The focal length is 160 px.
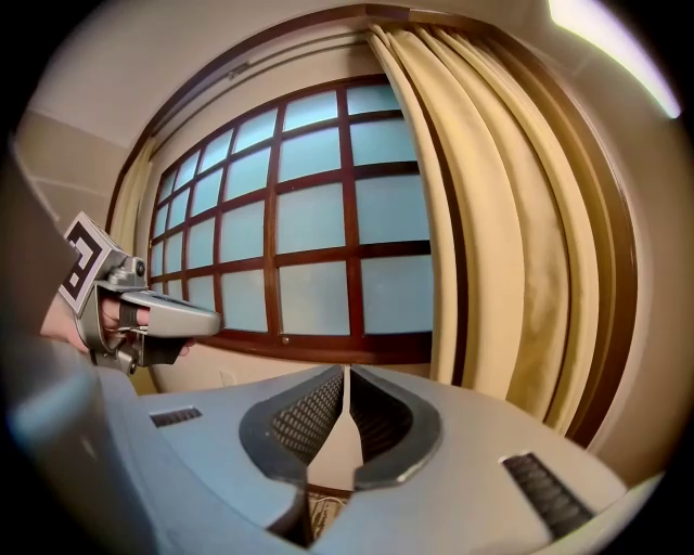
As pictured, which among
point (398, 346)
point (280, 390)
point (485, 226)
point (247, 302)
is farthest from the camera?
point (247, 302)

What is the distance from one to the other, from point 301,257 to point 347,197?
9.25 inches

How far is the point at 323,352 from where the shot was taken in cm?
47.0

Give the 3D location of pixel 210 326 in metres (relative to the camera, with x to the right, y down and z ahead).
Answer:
(-0.136, 0.047, 0.130)

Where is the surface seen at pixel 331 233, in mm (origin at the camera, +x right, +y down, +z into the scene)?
(-54, -140, 489)

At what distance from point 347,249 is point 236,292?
444 millimetres

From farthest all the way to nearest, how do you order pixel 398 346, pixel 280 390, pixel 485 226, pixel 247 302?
pixel 247 302 > pixel 398 346 > pixel 485 226 > pixel 280 390

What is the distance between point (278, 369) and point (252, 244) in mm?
452

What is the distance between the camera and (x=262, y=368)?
51.3 centimetres

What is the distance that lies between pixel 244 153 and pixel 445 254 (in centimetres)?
87.6

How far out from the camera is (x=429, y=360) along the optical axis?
41.8 cm

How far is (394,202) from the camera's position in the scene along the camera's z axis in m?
0.460

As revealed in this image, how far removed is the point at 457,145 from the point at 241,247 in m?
0.715

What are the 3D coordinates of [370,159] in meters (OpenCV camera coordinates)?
(0.070, -0.395, 0.469)

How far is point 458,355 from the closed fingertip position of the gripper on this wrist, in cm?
28.7

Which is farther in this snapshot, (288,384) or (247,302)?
(247,302)

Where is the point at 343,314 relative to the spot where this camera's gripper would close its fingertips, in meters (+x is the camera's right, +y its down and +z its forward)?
(-0.010, 0.053, 0.374)

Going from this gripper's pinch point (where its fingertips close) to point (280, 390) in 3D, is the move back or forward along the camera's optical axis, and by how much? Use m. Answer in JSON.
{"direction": "back", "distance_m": 0.040}

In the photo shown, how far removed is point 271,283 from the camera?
1.687 feet

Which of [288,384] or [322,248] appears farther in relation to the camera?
[322,248]

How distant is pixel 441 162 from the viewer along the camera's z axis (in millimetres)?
270

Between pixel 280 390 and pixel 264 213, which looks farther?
pixel 264 213

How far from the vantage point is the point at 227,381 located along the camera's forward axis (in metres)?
0.546

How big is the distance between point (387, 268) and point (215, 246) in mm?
687

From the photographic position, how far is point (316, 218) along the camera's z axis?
49.8cm

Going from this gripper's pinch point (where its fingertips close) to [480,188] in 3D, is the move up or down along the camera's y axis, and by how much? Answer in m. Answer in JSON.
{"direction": "up", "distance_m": 0.228}

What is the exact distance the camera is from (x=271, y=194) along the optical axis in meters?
0.519
